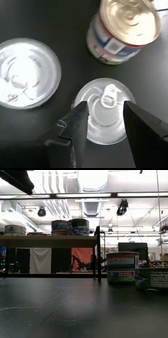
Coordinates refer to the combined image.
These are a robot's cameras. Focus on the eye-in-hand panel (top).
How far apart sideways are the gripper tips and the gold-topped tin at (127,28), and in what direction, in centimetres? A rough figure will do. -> right: 3 centimetres
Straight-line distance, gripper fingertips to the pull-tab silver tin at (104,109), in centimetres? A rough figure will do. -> 9 centimetres
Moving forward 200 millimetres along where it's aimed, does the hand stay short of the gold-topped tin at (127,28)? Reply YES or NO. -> NO
